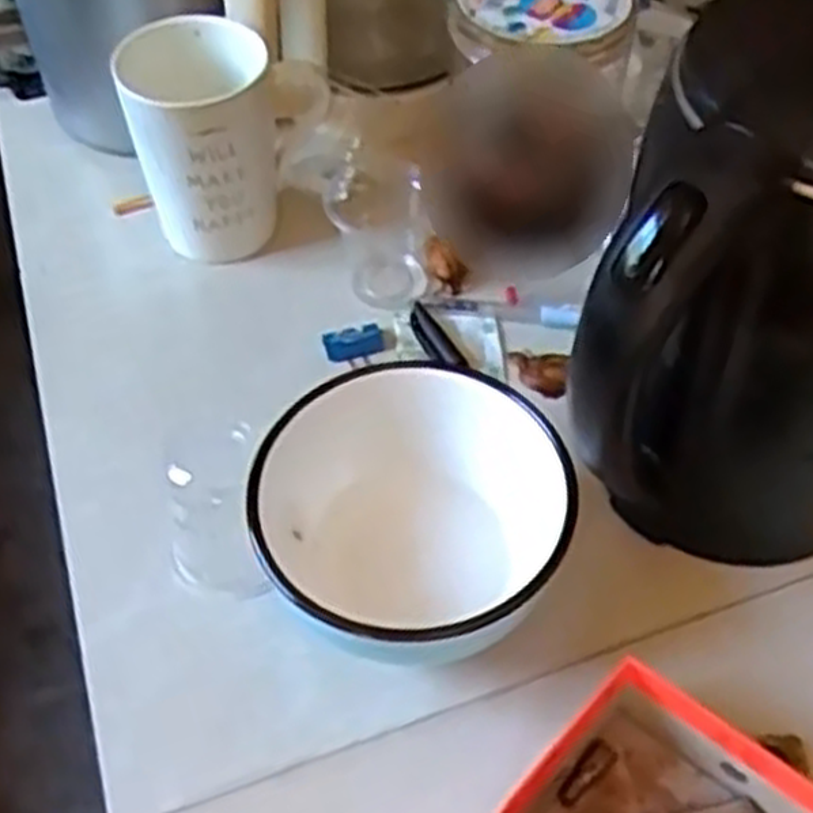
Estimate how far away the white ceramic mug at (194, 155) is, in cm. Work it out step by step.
Endpoints: (178, 15), (244, 259)
Physical span: about 14.9 cm
Span in the image = sqrt((244 - 178)^2 + (259 - 15)^2) = 253 px
Focal length: about 1080 px
Distance = focal length * physical span / span in the image = 1080 * 14.9 / 253 = 63.6 cm
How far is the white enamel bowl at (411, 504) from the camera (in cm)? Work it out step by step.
Endpoints: (302, 395), (525, 618)
Physical span: about 14.6 cm
Span in the image = sqrt((525 - 302)^2 + (618 - 395)^2) = 315 px
Distance = focal length * physical span / span in the image = 1080 * 14.6 / 315 = 50.1 cm
